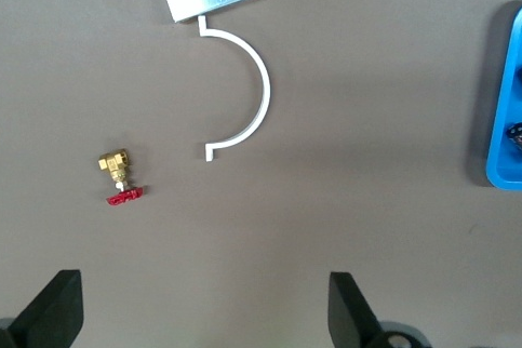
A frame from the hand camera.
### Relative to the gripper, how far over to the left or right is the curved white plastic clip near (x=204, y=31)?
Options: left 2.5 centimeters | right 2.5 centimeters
left 2.5 centimeters

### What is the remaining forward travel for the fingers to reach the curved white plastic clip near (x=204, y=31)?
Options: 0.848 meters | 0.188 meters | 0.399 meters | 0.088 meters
0.399 meters

